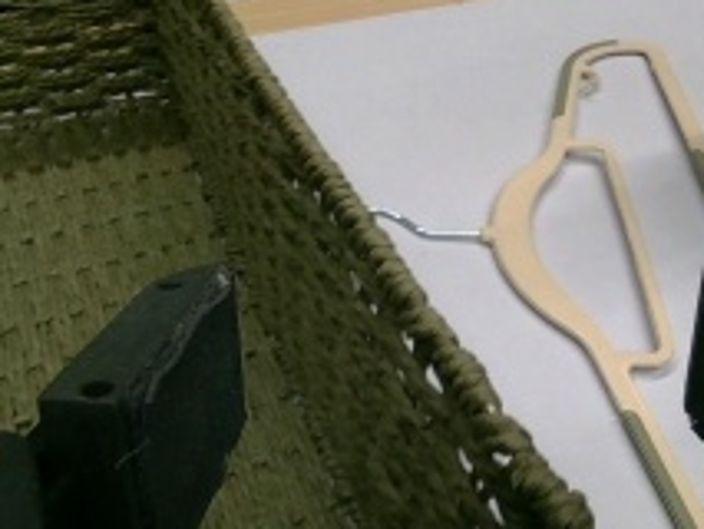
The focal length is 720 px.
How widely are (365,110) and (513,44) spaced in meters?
0.13

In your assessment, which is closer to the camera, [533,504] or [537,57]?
[533,504]

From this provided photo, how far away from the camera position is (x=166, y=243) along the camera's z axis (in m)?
0.33

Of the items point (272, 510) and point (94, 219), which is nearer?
point (272, 510)

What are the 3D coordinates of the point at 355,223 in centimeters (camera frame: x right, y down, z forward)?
(0.1, -0.9, 16.7)

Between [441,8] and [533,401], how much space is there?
1.125ft

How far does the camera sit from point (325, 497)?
0.24 m

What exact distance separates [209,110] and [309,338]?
113mm

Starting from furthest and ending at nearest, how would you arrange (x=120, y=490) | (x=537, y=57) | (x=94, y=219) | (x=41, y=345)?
(x=537, y=57) → (x=94, y=219) → (x=41, y=345) → (x=120, y=490)

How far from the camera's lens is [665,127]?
1.376 feet

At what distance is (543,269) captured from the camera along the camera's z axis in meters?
0.33

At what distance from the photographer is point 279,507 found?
0.775 feet

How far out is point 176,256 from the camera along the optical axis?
12.82 inches

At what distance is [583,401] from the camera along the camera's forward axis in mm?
274

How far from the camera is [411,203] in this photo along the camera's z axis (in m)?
0.36

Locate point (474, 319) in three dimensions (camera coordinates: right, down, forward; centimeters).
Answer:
(5.3, 2.4, 30.6)

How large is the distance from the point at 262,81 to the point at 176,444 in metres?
0.15
